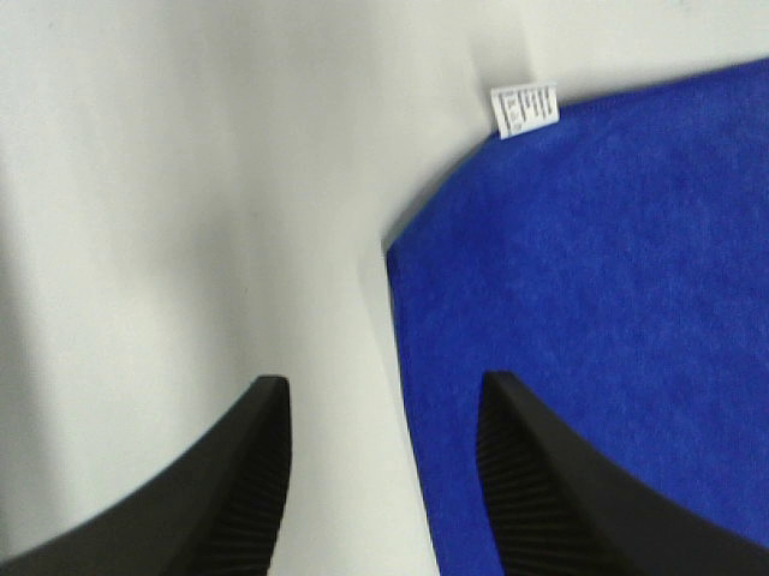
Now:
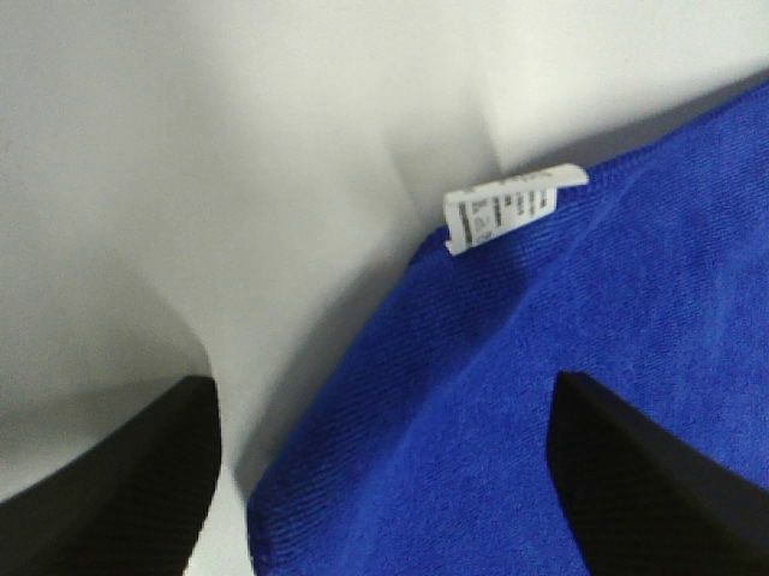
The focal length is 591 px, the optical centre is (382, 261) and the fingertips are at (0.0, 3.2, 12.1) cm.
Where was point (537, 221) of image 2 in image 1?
[549, 125]
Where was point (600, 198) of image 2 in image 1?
[591, 120]
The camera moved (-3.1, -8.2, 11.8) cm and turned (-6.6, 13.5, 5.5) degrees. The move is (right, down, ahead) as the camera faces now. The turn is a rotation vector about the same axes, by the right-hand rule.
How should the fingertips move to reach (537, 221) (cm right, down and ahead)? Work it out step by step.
Match in image 1: (549, 125)
Lens distortion: small
Without the rotation = (549, 125) rotated by (6.6, -13.5, -5.5) degrees = (392, 48)
Parallax in y = 48 - 221 = -173 px
Pixels from centre = 48 - 261 = -213 px
Depth = (focal length * move down - pixels from centre * move ahead) / parallax = (591 * (-8.2) - (-213) * 11.8) / (-173) = (-4846.2 - (-2513.4)) / (-173) = -2332.8 / (-173) = 13.5 cm
Right of the camera = (x - centre x) * depth / focal length = (537 - 382) * 13.5 / 591 = 3.5 cm
Down from the camera = (y - centre y) * depth / focal length = (221 - 261) * 13.5 / 591 = -0.9 cm
Offset = (right, down, depth) - fingertips = (3.5, -0.9, 13.5) - (0.0, 3.2, 12.1) = (3.5, -4.1, 1.4) cm
Between the fingers? no
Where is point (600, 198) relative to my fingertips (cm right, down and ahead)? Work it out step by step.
Match in image 1: (591, 120)
Lens distortion: small
Without the rotation = (591, 120) rotated by (6.6, -13.5, -5.5) degrees = (431, 42)
Parallax in x = 431 - 600 = -169 px
Pixels from centre = 431 - 382 = 49 px
Depth = (focal length * move right - pixels from centre * move ahead) / parallax = (591 * (-3.1) - 49 * 11.8) / (-169) = (-1832.1 - 578.2) / (-169) = -2410.3 / (-169) = 14.3 cm
Right of the camera = (x - centre x) * depth / focal length = (600 - 382) * 14.3 / 591 = 5.3 cm
Down from the camera = (y - centre y) * depth / focal length = (198 - 261) * 14.3 / 591 = -1.5 cm
Offset = (right, down, depth) - fingertips = (5.3, -1.5, 14.3) - (0.0, 3.2, 12.1) = (5.3, -4.7, 2.2) cm
Between the fingers? no
